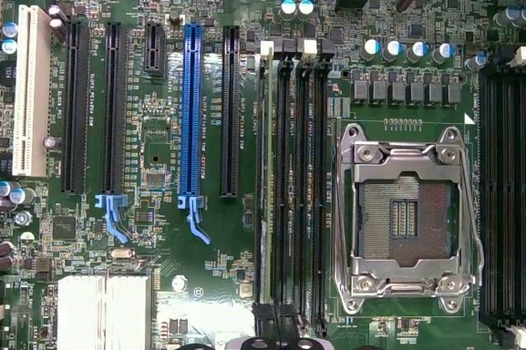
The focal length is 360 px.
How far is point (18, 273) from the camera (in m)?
0.189
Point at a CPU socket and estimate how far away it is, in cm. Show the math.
Position in the image: (407, 241)
Endpoints: (408, 142), (408, 296)
Span in the image = 296 - 142 = 154 px
True span: about 8.4 cm
Depth = focal length * true span / span in the image = 360 * 8.4 / 154 = 19.6 cm
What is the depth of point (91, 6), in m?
0.195
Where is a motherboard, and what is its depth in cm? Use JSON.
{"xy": [212, 141], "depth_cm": 19.5}
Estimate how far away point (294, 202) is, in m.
0.194
